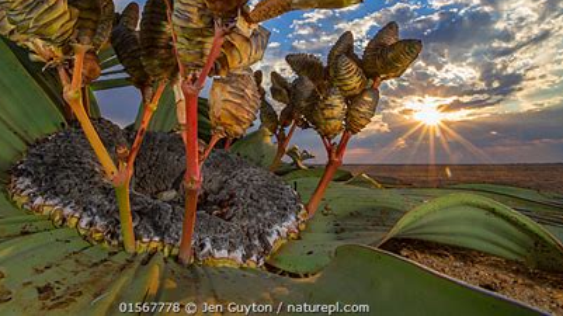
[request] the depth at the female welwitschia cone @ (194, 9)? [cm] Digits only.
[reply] 23.5
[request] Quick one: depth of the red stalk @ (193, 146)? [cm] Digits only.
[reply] 27.8
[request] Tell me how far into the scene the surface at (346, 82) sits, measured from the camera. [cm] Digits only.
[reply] 38.3
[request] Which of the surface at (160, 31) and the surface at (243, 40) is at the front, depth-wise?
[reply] surface at (243, 40)
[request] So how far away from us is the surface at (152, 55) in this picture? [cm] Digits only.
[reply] 29.8
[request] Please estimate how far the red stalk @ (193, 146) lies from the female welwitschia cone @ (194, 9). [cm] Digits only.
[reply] 8.0
